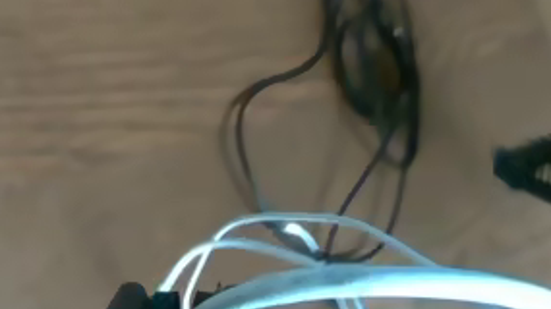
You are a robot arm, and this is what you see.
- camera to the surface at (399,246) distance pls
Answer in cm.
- Approximately 56.7 centimeters
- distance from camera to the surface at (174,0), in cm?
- Approximately 47.0 centimeters
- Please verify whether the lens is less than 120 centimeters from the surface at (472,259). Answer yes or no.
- Yes
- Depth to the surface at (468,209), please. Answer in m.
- Approximately 0.693 meters
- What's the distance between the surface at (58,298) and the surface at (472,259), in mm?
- Approximately 453 millimeters
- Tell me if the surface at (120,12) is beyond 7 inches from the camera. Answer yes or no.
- Yes
